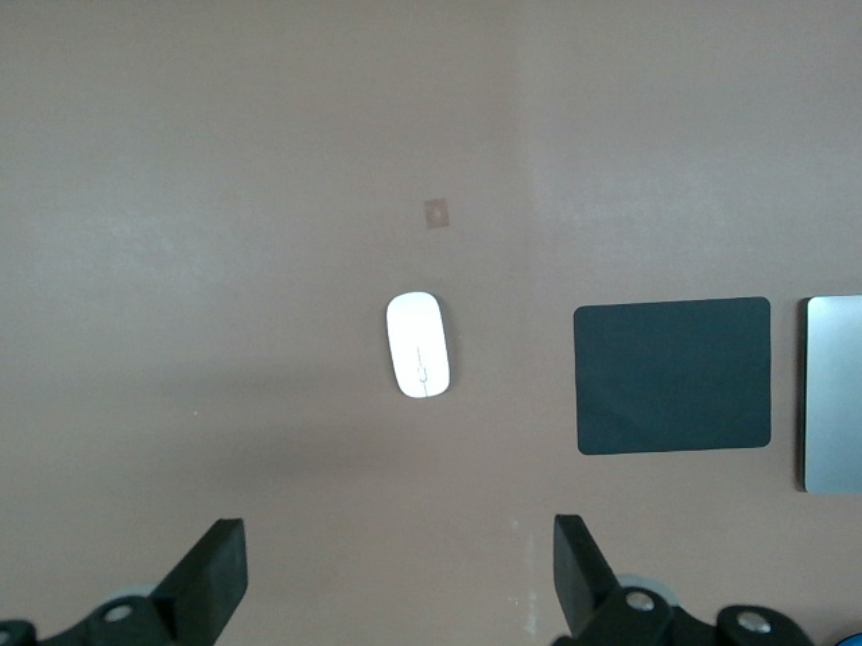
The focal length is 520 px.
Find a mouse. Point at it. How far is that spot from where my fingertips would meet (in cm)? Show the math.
Where the fingertips would meet: pixel (402, 526), depth ≈ 16.4 cm
Mouse: pixel (414, 319), depth ≈ 54.4 cm
Ahead = object depth − fingertip depth = 54.4 − 16.4 = 38.0 cm
Right of the fingertips ≈ -1.2 cm
Down from the fingertips ≈ -7.2 cm
Straight-line distance = √(ahead² + right² + down²) = √(38.0² + (-1.2)² + (-7.2)²) = 38.7 cm
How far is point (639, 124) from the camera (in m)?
0.53
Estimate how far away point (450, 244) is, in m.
0.55
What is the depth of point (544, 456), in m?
0.57
